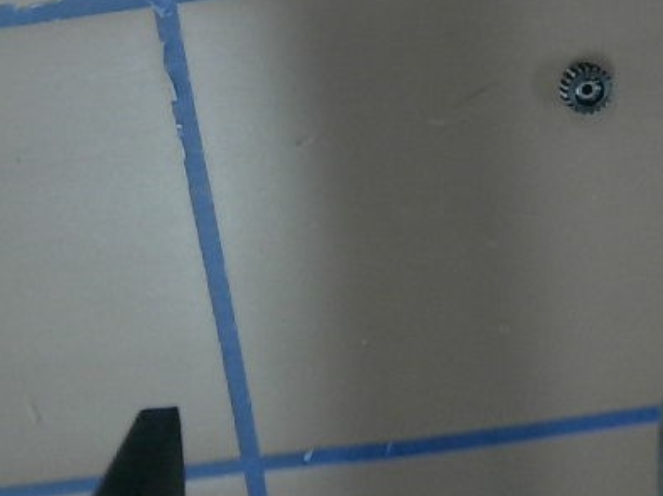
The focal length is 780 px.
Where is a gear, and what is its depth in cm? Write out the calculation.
Pixel: (587, 81)
Endpoints: (561, 79), (609, 95)
Size in the image = √((609 − 561)² + (95 − 79)²) = 51 px
Real size ≈ 2.3 cm
Depth = focal length × real size ÷ size in the image = 780 × 2.3 ÷ 51 = 35.2 cm
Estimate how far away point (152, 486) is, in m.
0.12
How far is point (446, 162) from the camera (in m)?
0.36
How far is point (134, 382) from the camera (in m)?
0.39
